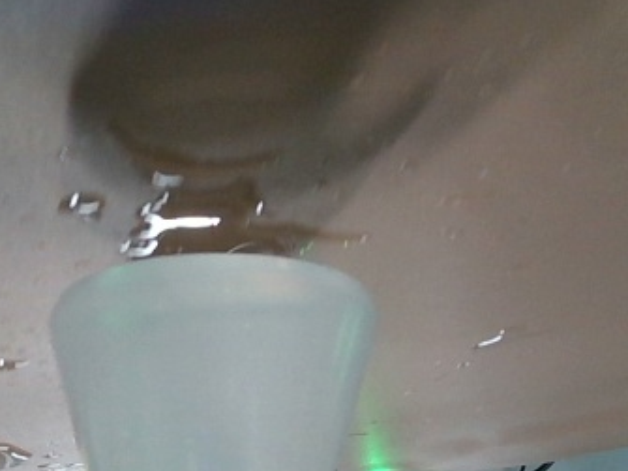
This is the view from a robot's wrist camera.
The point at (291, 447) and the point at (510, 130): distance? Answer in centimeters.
9.0
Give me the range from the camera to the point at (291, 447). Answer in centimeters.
12.5
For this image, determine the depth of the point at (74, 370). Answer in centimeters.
13.3
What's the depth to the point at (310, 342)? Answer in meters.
0.132
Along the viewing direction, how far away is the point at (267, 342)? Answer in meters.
0.127
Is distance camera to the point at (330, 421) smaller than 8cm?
No.
